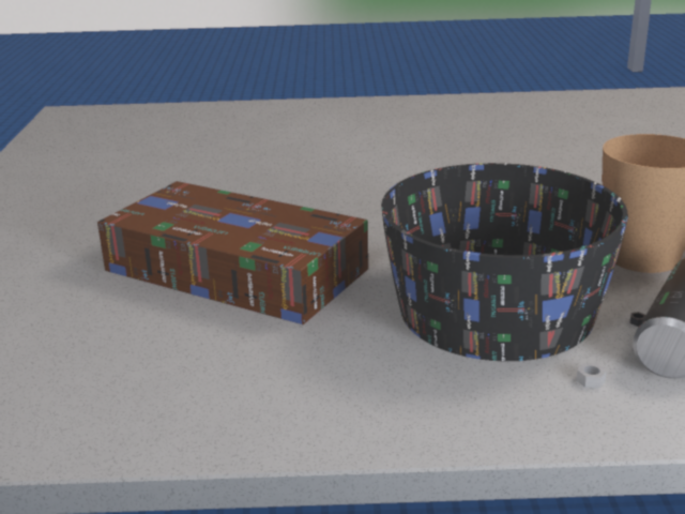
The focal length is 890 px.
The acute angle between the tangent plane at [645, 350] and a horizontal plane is 90°.
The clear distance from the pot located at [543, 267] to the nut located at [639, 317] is 3 cm.
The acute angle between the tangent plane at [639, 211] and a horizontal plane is 83°.
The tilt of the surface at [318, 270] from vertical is 0°.
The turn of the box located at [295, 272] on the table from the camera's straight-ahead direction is 60°.
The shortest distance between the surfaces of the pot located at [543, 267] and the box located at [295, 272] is 4 cm.
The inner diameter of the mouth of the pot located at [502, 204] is 20 cm.
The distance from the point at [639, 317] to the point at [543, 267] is 16 cm.
